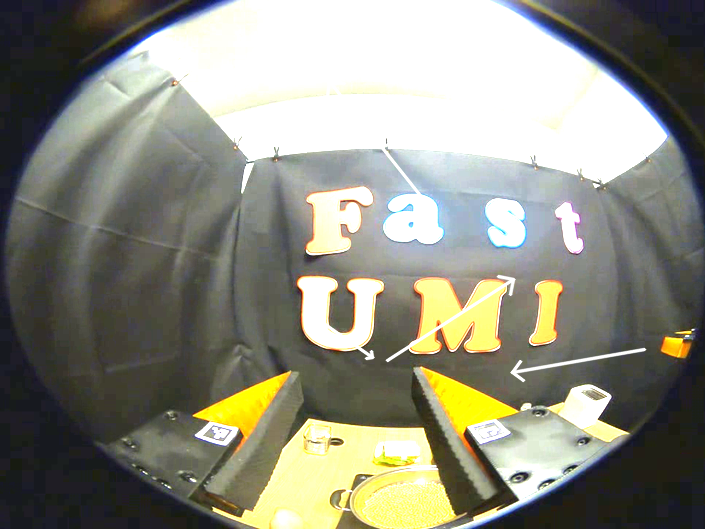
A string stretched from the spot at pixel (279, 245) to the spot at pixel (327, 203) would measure 0.271 m.
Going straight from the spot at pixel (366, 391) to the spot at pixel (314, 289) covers 0.457 m.
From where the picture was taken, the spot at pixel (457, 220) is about 0.801 m away.
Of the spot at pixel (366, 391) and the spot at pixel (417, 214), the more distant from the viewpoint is the spot at pixel (417, 214).
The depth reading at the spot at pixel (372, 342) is 0.748 m.
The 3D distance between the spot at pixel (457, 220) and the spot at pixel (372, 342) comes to 0.583 m.
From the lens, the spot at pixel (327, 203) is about 0.908 m away.
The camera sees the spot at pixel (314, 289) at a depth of 0.828 m.
